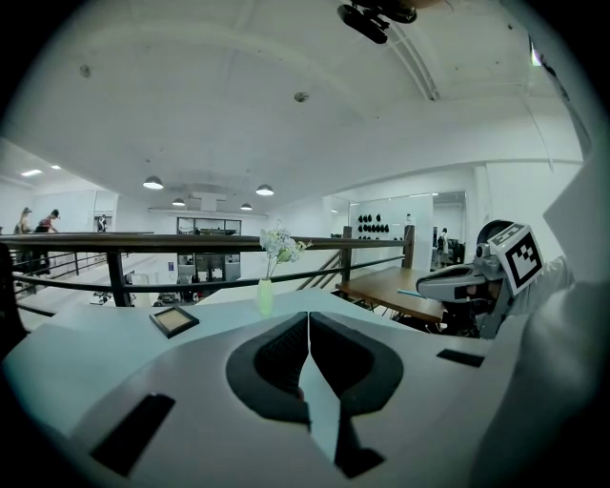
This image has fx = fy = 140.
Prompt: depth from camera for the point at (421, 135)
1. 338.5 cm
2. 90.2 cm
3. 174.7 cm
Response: 3

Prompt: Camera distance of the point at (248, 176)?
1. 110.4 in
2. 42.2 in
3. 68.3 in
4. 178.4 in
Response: 4

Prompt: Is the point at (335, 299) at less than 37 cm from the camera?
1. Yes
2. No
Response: 2

